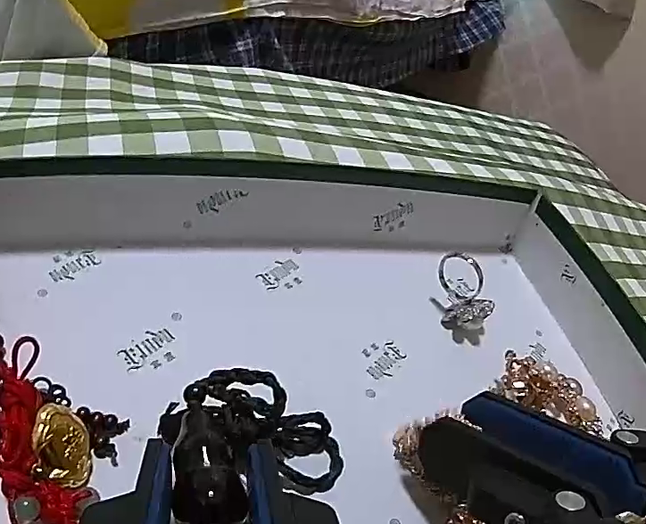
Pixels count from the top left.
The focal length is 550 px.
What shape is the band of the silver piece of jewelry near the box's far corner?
a round ring
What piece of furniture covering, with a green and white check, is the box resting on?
tablecloth
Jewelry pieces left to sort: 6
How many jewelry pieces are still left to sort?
6 pieces
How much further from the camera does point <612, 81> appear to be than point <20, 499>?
~130.0 cm
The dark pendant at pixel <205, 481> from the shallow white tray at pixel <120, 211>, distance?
~10.3 cm
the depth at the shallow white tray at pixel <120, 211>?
~17.6 cm
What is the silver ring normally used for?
wearing on a finger
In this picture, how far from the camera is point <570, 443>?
~12.5 cm
